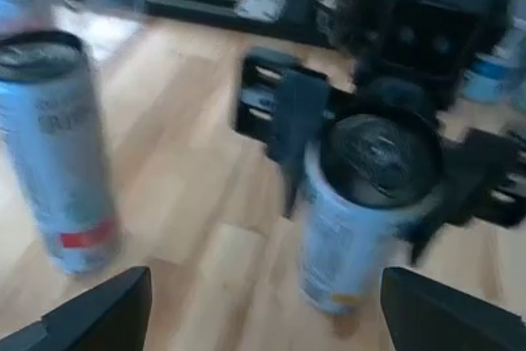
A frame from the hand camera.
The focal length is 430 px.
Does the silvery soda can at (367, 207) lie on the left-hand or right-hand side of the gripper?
Right

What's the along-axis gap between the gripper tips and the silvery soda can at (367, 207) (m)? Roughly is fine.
0.08 meters

